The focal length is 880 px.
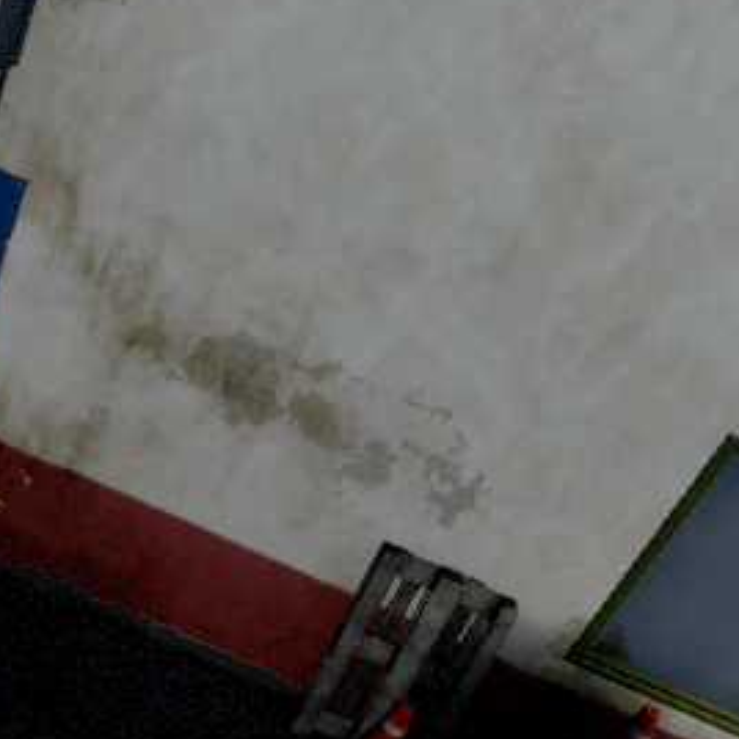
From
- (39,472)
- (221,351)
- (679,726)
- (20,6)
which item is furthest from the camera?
(679,726)

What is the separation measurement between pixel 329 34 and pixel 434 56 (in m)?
0.46

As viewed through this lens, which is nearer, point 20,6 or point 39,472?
point 20,6

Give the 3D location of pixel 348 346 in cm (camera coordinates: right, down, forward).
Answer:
(-12, -12, 437)

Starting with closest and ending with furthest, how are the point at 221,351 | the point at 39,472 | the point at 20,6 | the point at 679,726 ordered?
the point at 20,6
the point at 221,351
the point at 39,472
the point at 679,726

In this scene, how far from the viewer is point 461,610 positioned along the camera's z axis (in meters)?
4.89

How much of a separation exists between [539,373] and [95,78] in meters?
2.51

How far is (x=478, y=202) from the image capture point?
160 inches

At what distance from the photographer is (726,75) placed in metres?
3.82

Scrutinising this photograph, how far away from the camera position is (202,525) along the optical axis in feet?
15.8

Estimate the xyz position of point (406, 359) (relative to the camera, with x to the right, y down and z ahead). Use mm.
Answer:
(171, -50, 4389)

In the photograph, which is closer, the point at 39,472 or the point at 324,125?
the point at 324,125

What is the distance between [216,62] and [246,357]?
142cm

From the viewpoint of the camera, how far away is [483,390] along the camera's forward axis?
14.5 feet

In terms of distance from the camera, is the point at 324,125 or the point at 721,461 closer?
the point at 324,125

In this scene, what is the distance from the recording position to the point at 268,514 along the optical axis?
4775 mm

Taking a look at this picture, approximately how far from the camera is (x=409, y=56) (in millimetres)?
3835

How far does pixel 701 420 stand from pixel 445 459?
1.27m

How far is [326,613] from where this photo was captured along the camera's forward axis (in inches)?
197

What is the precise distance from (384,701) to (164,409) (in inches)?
79.1

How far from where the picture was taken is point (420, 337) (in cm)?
434

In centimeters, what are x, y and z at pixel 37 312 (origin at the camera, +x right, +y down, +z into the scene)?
(-170, -29, 438)

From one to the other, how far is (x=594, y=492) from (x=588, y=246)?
1305 mm
